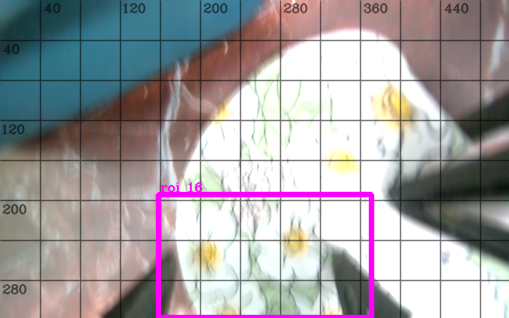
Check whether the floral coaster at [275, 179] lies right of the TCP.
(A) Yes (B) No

A

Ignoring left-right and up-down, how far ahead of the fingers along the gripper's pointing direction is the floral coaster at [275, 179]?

17 millimetres.

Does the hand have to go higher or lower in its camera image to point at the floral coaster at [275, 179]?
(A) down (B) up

B

